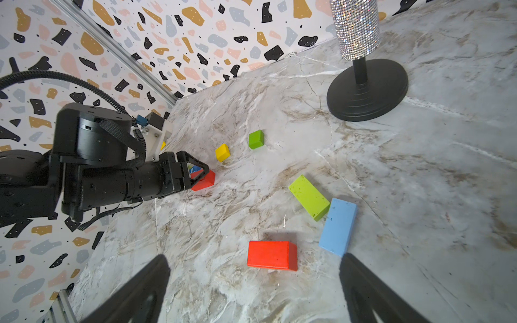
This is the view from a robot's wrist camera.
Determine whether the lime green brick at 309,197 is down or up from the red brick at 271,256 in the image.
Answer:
Up.
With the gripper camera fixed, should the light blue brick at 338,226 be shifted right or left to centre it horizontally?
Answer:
Left.
